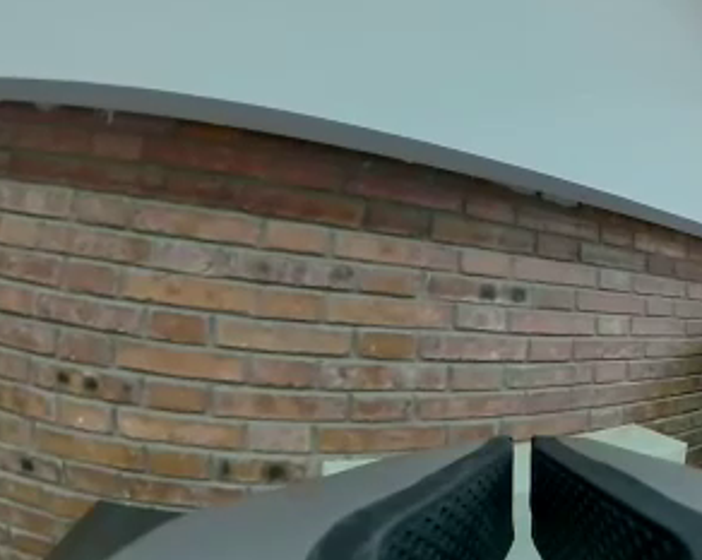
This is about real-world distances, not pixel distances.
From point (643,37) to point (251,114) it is 95cm.
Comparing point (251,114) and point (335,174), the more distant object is point (335,174).
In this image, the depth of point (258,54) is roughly 56cm.
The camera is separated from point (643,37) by 61cm.
